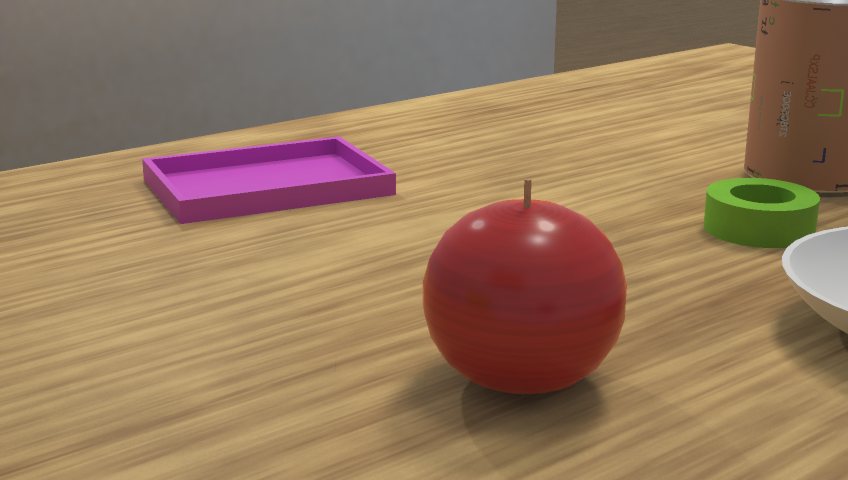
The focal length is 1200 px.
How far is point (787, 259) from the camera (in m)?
0.494
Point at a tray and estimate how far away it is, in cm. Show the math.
Location: (263, 174)
Opposite edges: (154, 192), (385, 166)
Apparent span = sqrt((385 - 154)**2 + (192 - 166)**2) = 232 px
Physical span ~ 12.7 cm
Distance = focal length * physical span / apparent span = 1200 * 12.7 / 232 = 65.7 cm
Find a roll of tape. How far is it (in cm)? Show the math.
Location: (760, 218)
Opposite edges: (705, 206), (817, 219)
Apparent span = sqrt((817 - 705)**2 + (219 - 206)**2) = 113 px
Physical span ~ 5.3 cm
Distance = focal length * physical span / apparent span = 1200 * 5.3 / 113 = 56.3 cm
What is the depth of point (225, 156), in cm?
69.6
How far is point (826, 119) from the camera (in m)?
0.638
